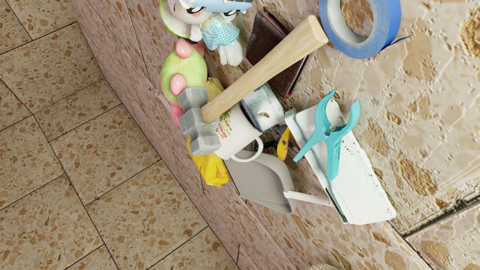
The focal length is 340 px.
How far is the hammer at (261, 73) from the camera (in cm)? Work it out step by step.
Opposite edges: (180, 128), (328, 40)
Actual size across the view ≈ 25.7 cm
Apparent size = √((328 - 180)² + (128 - 40)²) = 172 px
Depth = focal length · actual size / apparent size = 340 · 25.7 / 172 = 50.8 cm
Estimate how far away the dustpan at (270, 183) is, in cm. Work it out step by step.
Opposite edges: (224, 162), (330, 203)
Actual size across the view ≈ 23.3 cm
Apparent size = √((330 - 224)² + (203 - 162)²) = 114 px
Depth = focal length · actual size / apparent size = 340 · 23.3 / 114 = 69.5 cm
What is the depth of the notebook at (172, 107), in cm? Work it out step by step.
Opposite edges: (181, 73), (174, 124)
Actual size across the view ≈ 14.6 cm
Apparent size = √((181 - 174)² + (124 - 73)²) = 51 px
Depth = focal length · actual size / apparent size = 340 · 14.6 / 51 = 97.3 cm
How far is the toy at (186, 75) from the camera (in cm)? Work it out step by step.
Opposite edges: (182, 38), (176, 125)
Actual size across the view ≈ 19.0 cm
Apparent size = √((182 - 176)² + (125 - 38)²) = 87 px
Depth = focal length · actual size / apparent size = 340 · 19.0 / 87 = 74.3 cm
